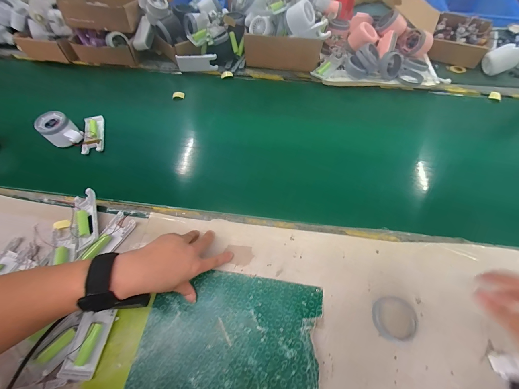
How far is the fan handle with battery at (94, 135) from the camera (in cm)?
50.8
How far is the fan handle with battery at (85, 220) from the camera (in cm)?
39.6
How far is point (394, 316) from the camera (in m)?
0.331
